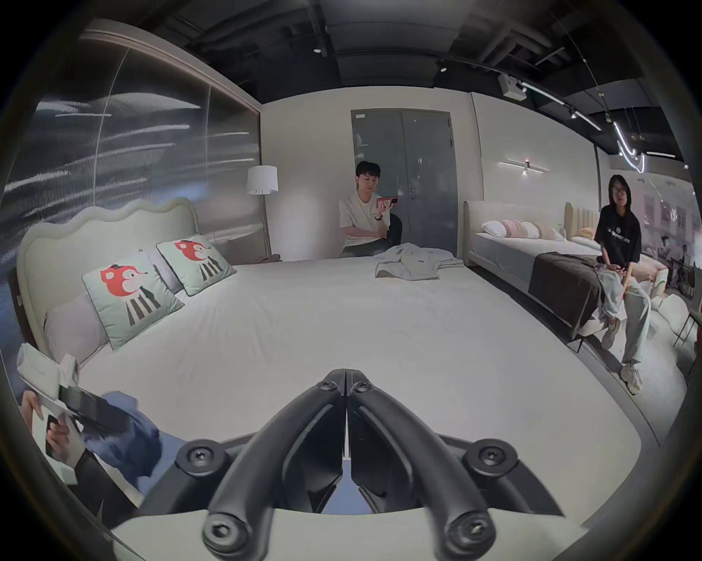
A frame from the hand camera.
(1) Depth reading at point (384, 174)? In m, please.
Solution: 2.6 metres.
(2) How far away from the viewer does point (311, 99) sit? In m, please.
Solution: 2.2 metres.
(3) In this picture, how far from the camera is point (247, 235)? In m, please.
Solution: 2.4 metres.
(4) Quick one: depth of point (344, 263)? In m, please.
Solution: 1.2 metres.
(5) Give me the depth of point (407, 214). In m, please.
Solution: 2.7 metres.
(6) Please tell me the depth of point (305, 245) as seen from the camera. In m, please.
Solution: 3.0 metres.
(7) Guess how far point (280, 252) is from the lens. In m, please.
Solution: 3.0 metres.
